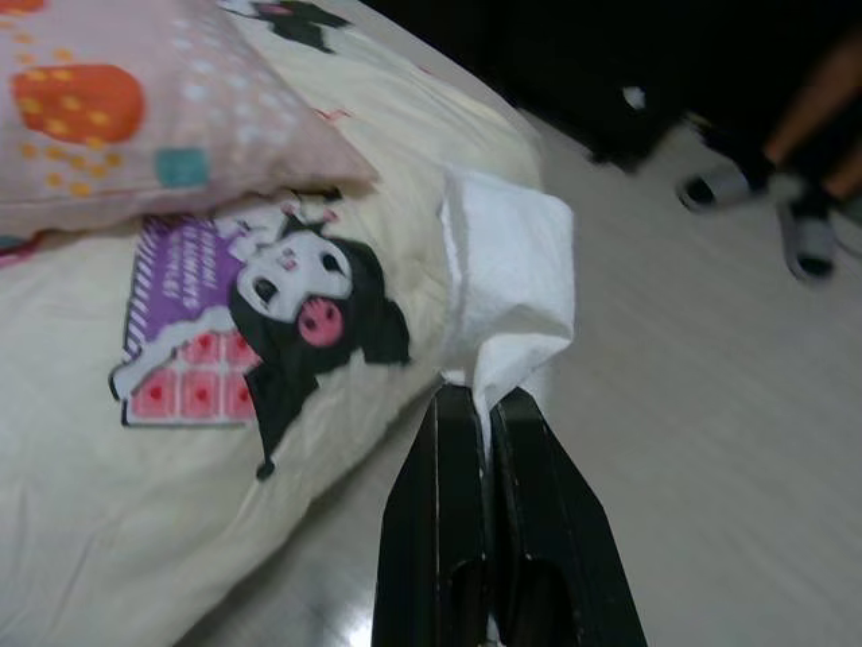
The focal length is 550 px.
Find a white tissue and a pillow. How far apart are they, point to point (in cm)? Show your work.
White tissue: pixel (509, 235), depth ≈ 10.9 cm
Pillow: pixel (142, 108), depth ≈ 39.0 cm
Gap in the image plane ≈ 26.2 cm
Depth gap = 39.0 - 10.9 = 28.1 cm
Distance = sqrt(gap in the image plane^2 + depth gap^2) = sqrt(26.2^2 + 28.1^2) = 38.4 cm
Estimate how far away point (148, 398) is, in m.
0.382
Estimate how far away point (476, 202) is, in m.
0.113
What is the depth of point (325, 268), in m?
0.481
